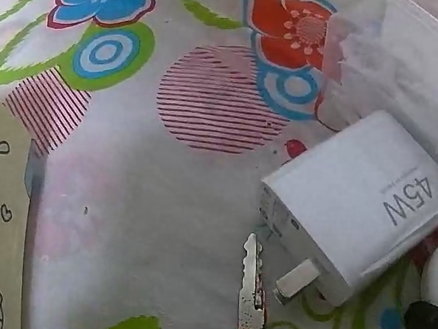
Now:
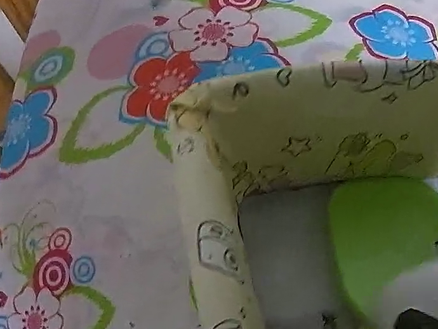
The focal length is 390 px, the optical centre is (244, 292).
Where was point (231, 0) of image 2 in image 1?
out of view
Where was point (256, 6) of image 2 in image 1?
out of view
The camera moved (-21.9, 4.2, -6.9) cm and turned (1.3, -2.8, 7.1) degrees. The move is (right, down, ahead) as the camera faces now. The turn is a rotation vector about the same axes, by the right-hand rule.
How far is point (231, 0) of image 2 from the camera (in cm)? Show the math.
Same point in image 1: out of view, so can't triangulate
Estimated depth: about 26.8 cm
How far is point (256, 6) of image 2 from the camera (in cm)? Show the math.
Same point in image 1: out of view, so can't triangulate
Estimated depth: about 26.4 cm
